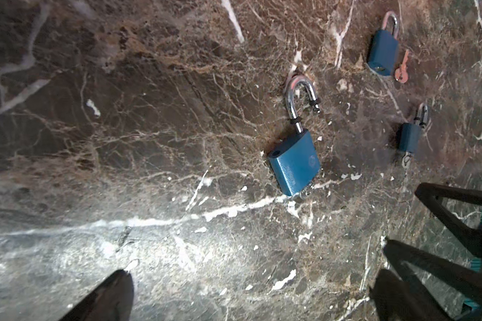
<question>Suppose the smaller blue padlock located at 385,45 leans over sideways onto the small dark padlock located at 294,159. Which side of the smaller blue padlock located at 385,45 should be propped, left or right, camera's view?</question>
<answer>left</answer>
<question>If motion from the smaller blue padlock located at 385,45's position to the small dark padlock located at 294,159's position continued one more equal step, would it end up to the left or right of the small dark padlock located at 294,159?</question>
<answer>left</answer>
